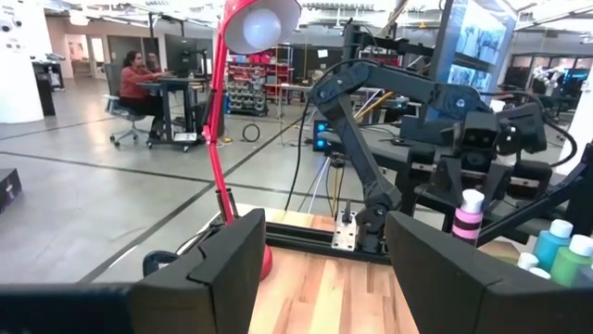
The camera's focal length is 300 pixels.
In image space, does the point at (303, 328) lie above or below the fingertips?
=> below
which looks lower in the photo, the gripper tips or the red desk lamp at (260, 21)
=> the gripper tips
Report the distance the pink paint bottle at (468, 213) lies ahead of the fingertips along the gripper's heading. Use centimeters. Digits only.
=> 26.4
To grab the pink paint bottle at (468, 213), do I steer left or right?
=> right
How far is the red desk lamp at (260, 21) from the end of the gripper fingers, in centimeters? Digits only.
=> 40.1
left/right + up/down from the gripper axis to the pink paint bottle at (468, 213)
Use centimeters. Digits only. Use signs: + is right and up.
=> [21.8, -13.9]
